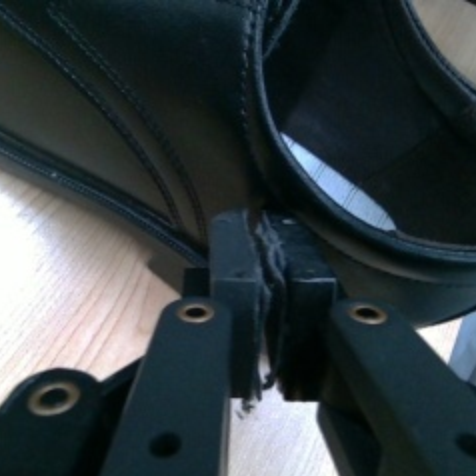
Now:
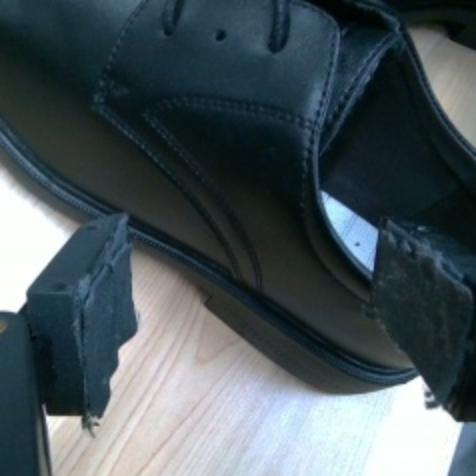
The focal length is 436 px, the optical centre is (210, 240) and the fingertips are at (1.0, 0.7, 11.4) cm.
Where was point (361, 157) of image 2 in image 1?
[329, 93]
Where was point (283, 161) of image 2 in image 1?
[218, 55]
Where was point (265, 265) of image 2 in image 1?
[206, 204]
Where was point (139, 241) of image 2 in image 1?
[65, 187]
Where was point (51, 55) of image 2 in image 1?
out of view
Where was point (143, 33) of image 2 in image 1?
out of view
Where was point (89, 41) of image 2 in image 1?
out of view
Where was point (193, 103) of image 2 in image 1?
out of view
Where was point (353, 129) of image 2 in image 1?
[317, 57]
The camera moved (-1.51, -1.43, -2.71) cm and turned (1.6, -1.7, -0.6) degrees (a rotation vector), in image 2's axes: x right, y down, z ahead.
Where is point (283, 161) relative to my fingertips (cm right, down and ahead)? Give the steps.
In image 1: (218, 55)
Lens distortion: small
Without the rotation = (218, 55) rotated by (-1.6, 1.7, 0.6) degrees = (233, 69)
Parallax in y = 69 - 161 = -92 px
Pixels from centre = 69 - 240 = -171 px
Depth = (focal length * move down - pixels from centre * move ahead) / parallax = (436 * (-1.43) - (-171) * (-2.71)) / (-92) = (-623.48 - 463.41) / (-92) = -1086.89 / (-92) = 11.8 cm
Right of the camera = (x - centre x) * depth / focal length = (283 - 210) * 11.8 / 436 = 2.0 cm
Down from the camera = (y - centre y) * depth / focal length = (161 - 240) * 11.8 / 436 = -2.1 cm
Offset = (right, down, depth) - fingertips = (2.0, -2.1, 11.8) - (1.0, 0.7, 11.4) = (1.0, -2.8, 0.4) cm
Between the fingers? no
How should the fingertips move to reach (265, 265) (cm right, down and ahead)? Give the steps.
In image 1: (206, 204)
Lens distortion: small
Without the rotation = (206, 204) rotated by (-1.6, 1.7, 0.6) degrees = (219, 216)
Parallax in y = 216 - 265 = -49 px
Pixels from centre = 216 - 240 = -24 px
Depth = (focal length * move down - pixels from centre * move ahead) / parallax = (436 * (-1.43) - (-24) * (-2.71)) / (-49) = (-623.48 - 65.04) / (-49) = -688.52 / (-49) = 14.1 cm
Right of the camera = (x - centre x) * depth / focal length = (265 - 210) * 14.1 / 436 = 1.8 cm
Down from the camera = (y - centre y) * depth / focal length = (265 - 240) * 14.1 / 436 = 0.8 cm
Offset = (right, down, depth) - fingertips = (1.8, 0.8, 14.1) - (1.0, 0.7, 11.4) = (0.8, 0.1, 2.7) cm
Between the fingers? no
